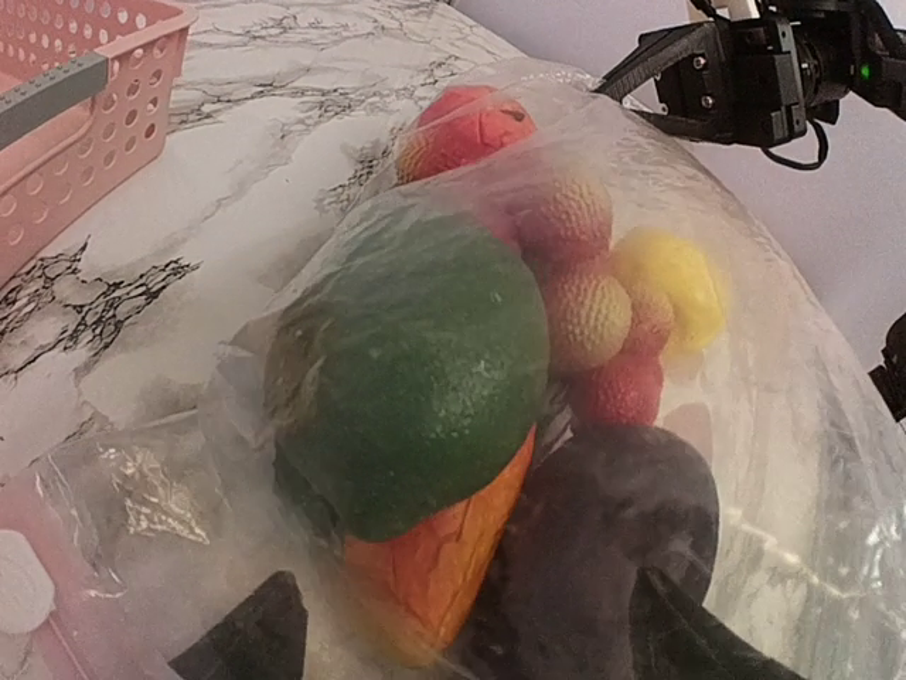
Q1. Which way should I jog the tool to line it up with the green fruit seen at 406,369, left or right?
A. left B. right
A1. A. left

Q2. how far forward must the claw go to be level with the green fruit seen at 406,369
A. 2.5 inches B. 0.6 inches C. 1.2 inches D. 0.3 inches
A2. C. 1.2 inches

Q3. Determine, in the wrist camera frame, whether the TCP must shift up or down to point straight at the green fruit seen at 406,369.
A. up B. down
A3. A. up

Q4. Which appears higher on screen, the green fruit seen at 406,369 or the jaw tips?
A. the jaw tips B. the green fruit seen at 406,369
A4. B. the green fruit seen at 406,369

